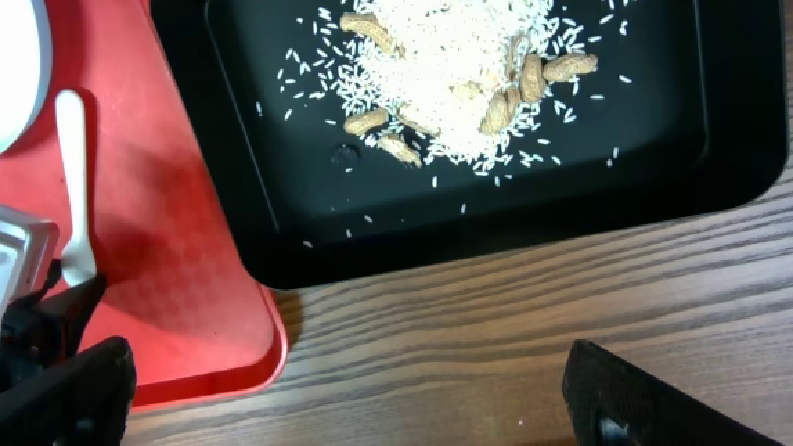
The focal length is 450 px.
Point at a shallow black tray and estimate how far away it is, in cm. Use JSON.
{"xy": [685, 155], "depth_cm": 23.5}
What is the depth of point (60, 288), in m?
0.335
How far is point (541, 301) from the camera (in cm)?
27.3
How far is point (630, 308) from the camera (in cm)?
26.4
